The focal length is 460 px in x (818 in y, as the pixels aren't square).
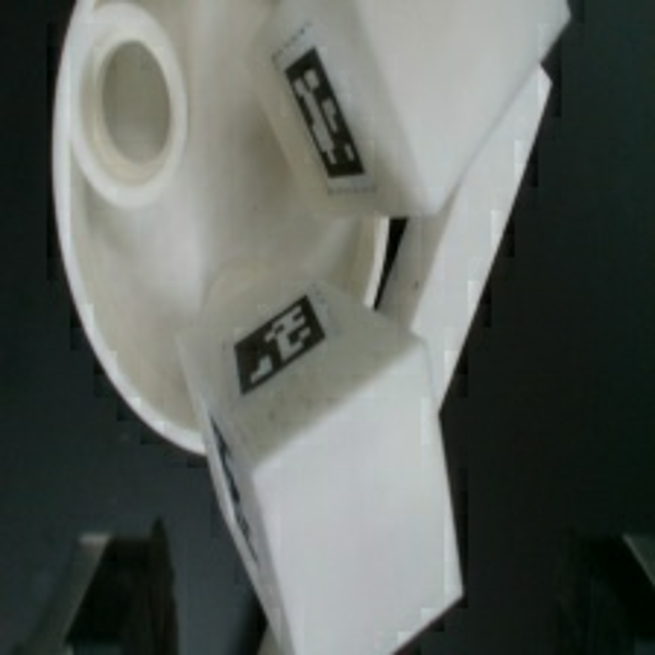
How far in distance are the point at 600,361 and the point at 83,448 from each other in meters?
0.225

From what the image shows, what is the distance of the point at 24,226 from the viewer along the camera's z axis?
15.7 centimetres

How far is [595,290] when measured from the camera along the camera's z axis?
0.214 meters

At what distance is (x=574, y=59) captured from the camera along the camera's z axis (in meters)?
0.194

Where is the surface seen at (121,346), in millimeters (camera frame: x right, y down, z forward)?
(-67, 4, 148)

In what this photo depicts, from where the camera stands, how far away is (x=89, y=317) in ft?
0.460

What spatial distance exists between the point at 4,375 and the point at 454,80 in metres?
0.161

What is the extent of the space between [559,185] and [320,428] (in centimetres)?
16.1

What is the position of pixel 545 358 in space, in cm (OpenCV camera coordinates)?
(9.8, 0.9, 21.2)

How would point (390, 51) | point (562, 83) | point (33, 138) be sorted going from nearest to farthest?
point (390, 51) < point (33, 138) < point (562, 83)

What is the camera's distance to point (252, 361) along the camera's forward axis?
109 mm

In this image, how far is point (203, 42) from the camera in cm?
15.3

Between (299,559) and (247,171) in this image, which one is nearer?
(299,559)

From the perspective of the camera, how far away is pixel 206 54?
15.4 centimetres

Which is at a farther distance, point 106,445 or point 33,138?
point 106,445

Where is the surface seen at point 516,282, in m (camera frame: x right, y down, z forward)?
(0.081, -0.010, 0.203)

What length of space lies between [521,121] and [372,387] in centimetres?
10.6

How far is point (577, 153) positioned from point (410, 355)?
6.07 inches

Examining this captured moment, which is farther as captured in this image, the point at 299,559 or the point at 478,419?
the point at 478,419

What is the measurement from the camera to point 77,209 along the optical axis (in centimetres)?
14.3

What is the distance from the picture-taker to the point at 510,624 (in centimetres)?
23.1

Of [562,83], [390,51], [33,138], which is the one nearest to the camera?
[390,51]

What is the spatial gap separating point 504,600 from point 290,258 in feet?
0.480
